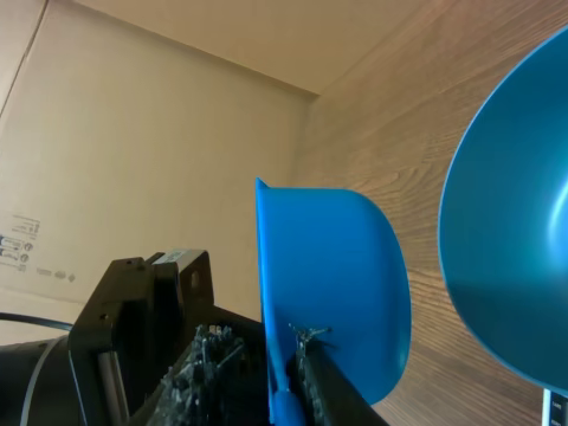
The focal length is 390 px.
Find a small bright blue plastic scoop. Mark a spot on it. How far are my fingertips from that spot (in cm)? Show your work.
Where the fingertips would meet: pixel (263, 351), depth ≈ 9.5 cm
Small bright blue plastic scoop: pixel (344, 284), depth ≈ 11.1 cm
Ahead = object depth - fingertip depth = 11.1 - 9.5 = 1.6 cm
Right of the fingertips ≈ 2.4 cm
Down from the fingertips ≈ -1.3 cm
Distance = sqrt(ahead^2 + right^2 + down^2) = sqrt(1.6^2 + 2.4^2 + (-1.3)^2) = 3.2 cm
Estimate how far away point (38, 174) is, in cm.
74.9
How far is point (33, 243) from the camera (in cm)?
74.4
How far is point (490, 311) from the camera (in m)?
0.20
